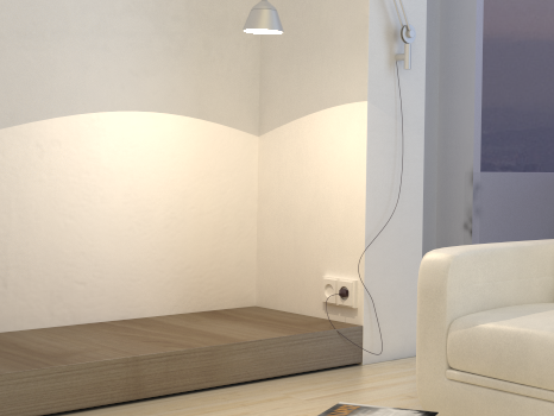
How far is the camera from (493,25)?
409 inches

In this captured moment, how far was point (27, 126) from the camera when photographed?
4.13 metres

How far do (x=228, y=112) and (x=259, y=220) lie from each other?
1.70ft

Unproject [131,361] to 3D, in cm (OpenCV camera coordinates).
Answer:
(-49, 52, 365)

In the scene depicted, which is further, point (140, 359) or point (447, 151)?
point (447, 151)

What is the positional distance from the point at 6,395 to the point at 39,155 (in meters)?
1.13

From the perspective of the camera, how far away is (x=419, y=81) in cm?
450

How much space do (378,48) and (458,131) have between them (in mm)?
3048

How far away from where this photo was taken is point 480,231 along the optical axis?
724 cm

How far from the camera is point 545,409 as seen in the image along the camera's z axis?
297cm

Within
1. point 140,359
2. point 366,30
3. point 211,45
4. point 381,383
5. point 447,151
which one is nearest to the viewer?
point 140,359

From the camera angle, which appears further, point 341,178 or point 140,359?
point 341,178

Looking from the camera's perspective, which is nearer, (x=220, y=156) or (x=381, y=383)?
(x=381, y=383)

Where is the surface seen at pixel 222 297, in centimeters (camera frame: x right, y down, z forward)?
(-24, 40, 477)

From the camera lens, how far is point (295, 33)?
464cm

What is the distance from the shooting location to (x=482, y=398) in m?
3.15

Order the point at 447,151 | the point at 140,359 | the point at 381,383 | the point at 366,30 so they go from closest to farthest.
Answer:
the point at 140,359 < the point at 381,383 < the point at 366,30 < the point at 447,151

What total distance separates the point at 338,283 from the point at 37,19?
1.61 meters

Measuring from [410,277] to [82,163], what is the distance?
1454 millimetres

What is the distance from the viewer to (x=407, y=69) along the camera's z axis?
4377mm

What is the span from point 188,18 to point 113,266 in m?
1.12

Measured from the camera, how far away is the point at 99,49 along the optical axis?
431 cm

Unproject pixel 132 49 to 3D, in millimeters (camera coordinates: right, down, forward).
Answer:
(-600, -662, 4406)
